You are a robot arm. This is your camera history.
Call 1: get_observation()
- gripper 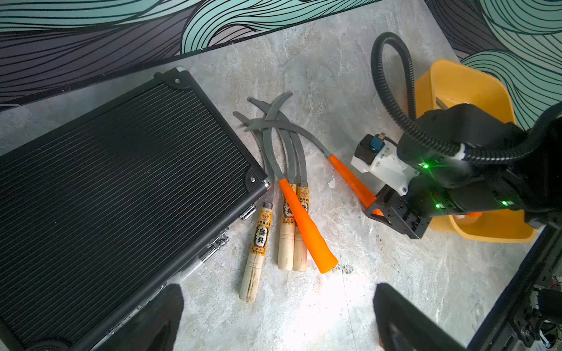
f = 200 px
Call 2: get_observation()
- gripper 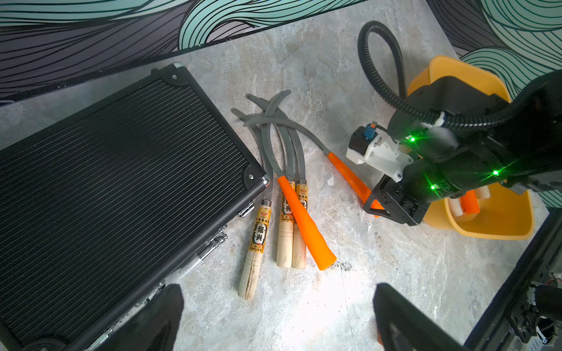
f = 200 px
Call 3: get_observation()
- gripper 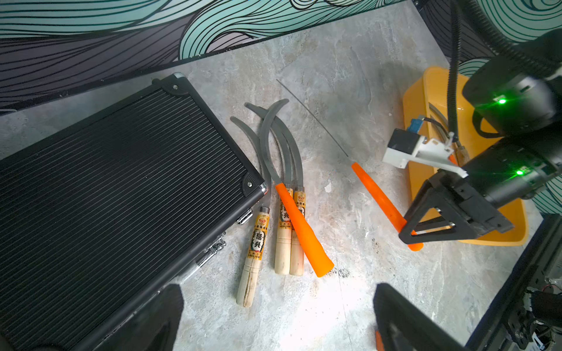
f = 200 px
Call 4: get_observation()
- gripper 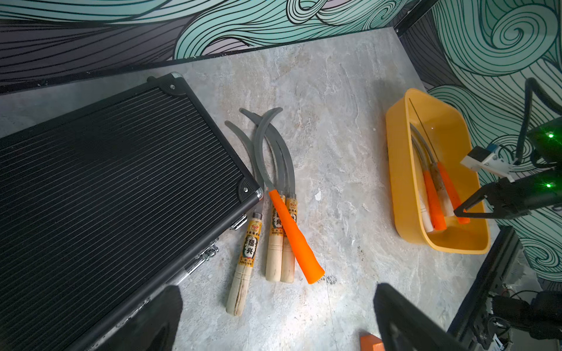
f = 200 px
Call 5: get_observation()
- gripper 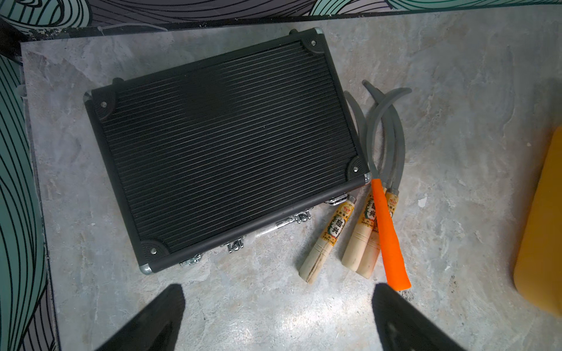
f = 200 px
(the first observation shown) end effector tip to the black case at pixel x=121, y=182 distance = 22.9 centimetres
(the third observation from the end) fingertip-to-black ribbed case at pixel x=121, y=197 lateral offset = 18.0 centimetres to the left
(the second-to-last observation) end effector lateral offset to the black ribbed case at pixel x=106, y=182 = 18.6 centimetres to the left
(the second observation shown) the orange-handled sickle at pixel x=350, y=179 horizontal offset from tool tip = 13.7 centimetres to the right
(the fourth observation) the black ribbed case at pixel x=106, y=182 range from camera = 21.5 centimetres
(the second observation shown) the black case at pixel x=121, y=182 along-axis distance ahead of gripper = 13.9 centimetres
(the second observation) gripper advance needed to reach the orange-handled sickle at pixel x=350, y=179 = 26.8 centimetres
